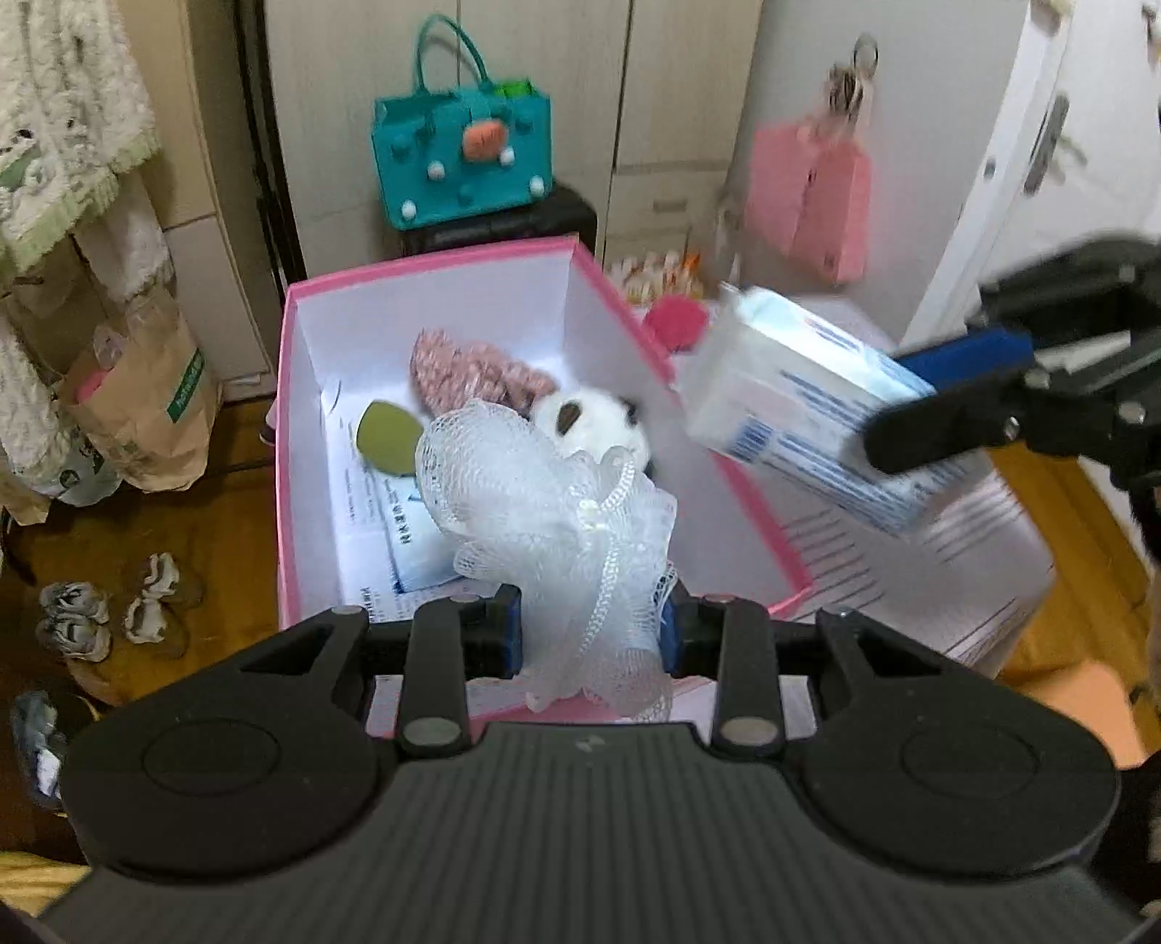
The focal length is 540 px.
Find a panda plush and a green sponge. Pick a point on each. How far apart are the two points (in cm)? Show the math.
Panda plush: at (592, 422), depth ≈ 29.3 cm
Green sponge: at (389, 440), depth ≈ 30.2 cm
Gap across the image ≈ 11.9 cm
Depth gap = 30.2 - 29.3 = 0.9 cm
Straight-line distance = √(gap across the image² + depth gap²) = √(11.9² + 0.9²) = 11.9 cm
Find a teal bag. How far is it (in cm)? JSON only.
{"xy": [461, 164], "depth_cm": 75.6}
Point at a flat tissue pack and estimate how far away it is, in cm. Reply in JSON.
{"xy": [407, 538], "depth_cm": 29.4}
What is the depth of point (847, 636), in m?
0.083
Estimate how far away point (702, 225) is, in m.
1.263
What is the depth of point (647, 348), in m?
0.292
